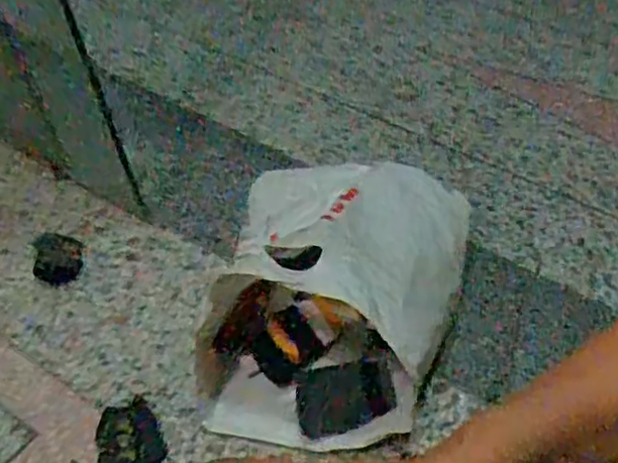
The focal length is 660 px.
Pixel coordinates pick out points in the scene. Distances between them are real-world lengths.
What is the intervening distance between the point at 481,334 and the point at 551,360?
0.121m

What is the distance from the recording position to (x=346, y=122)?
1.329m

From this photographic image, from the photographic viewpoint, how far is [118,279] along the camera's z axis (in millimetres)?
1120

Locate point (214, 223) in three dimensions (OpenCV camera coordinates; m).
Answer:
(-0.160, -0.014, 1.194)

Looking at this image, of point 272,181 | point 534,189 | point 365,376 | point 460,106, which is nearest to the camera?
point 365,376

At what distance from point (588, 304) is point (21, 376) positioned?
2.764 ft

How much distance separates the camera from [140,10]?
4.090ft

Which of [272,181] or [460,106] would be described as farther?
[460,106]

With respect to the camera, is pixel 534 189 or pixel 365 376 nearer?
pixel 365 376

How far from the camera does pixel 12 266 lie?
3.818ft

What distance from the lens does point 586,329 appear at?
0.963m

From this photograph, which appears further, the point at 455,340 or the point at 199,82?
the point at 199,82

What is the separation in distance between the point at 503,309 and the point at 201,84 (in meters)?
0.780

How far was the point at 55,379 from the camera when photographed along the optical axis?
3.290 ft

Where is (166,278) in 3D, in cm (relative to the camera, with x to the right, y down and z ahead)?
(-22.5, 7.7, 112.0)

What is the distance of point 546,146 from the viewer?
123.2 cm

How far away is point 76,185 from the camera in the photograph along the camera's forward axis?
124.3cm

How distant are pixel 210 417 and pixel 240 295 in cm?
17.3

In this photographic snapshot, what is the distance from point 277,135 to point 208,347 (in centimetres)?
50.8

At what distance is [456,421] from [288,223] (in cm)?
40.4

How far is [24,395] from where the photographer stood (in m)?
0.992

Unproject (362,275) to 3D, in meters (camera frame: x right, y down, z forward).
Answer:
(0.066, 0.054, 0.798)

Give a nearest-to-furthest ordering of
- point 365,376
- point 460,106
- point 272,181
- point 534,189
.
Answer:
point 365,376
point 272,181
point 534,189
point 460,106
